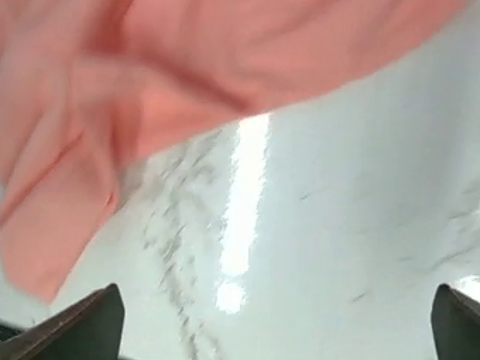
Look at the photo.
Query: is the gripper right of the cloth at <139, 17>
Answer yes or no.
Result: yes
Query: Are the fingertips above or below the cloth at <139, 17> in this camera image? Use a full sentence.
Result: The fingertips appear below the cloth at <139, 17> in the camera image.
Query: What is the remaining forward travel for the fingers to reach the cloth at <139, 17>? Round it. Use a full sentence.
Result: The axial distance from the jaws to the cloth at <139, 17> is 18 cm.
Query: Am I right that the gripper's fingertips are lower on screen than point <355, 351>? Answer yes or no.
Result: No.
